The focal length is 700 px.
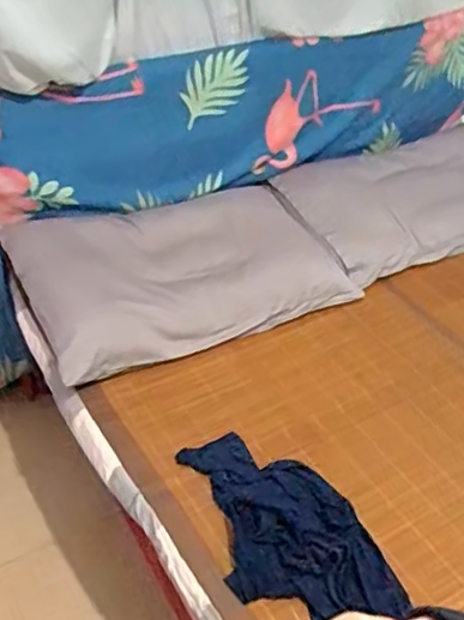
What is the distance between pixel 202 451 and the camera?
47.57 inches

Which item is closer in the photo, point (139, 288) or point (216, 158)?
point (139, 288)

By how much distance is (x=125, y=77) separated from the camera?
4.966ft

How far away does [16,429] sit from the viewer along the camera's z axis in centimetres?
183.0

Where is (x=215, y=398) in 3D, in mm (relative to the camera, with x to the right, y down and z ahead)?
(-32, 171, 1335)

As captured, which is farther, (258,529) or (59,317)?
(59,317)

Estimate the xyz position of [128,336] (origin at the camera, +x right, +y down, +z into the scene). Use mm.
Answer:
(-205, 54, 1397)

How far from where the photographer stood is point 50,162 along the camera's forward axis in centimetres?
149.2

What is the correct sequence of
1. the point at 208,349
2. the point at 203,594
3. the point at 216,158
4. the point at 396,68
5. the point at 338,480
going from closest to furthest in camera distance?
the point at 203,594 < the point at 338,480 < the point at 208,349 < the point at 216,158 < the point at 396,68

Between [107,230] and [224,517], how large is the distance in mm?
694

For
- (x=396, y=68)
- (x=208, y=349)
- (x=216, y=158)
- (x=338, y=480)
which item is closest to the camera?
(x=338, y=480)

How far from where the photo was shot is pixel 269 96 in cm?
171.3

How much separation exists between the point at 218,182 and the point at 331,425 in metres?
0.69

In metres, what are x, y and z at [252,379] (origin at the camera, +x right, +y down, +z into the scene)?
(0.040, 0.137, 1.365)

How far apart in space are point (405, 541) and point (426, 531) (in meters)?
0.04

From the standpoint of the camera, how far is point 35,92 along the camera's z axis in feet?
4.71

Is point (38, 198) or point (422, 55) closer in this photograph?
point (38, 198)

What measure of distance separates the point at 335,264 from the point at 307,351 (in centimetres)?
27.4

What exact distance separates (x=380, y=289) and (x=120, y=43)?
764 mm

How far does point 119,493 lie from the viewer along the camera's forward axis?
1177 millimetres

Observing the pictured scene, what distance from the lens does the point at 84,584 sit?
150.6cm

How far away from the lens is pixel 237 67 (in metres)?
1.65

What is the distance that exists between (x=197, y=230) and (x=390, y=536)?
790 millimetres
